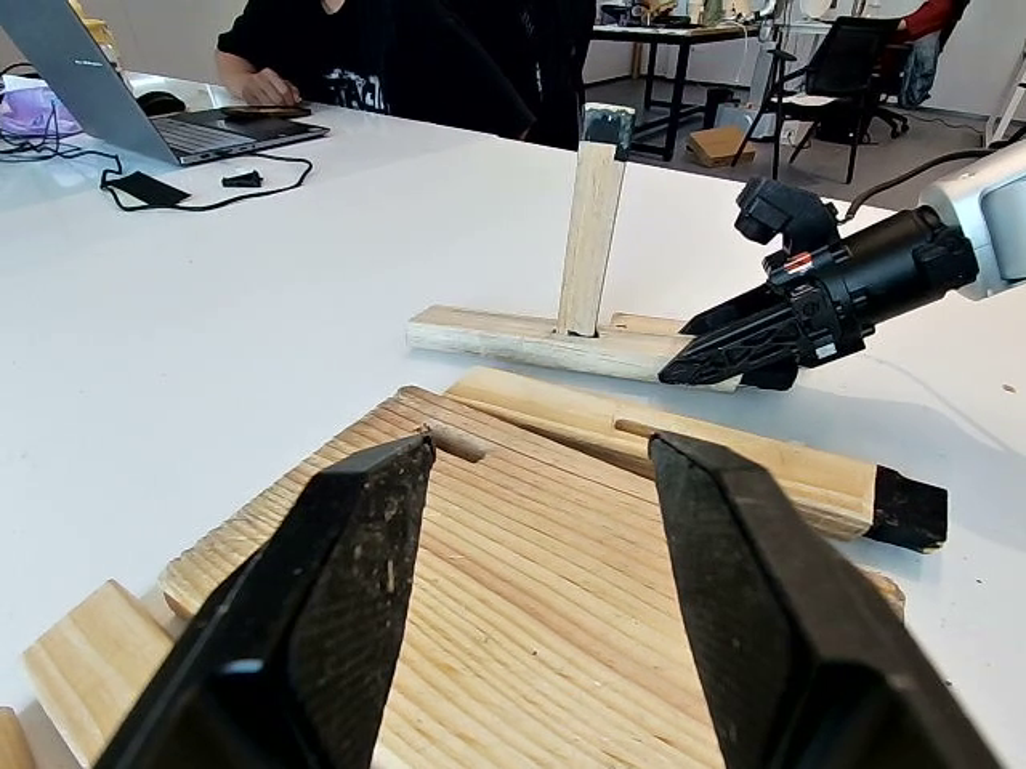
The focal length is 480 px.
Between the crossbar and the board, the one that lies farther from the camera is the crossbar.
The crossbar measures 25 millimetres across.
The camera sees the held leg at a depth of 321 millimetres.
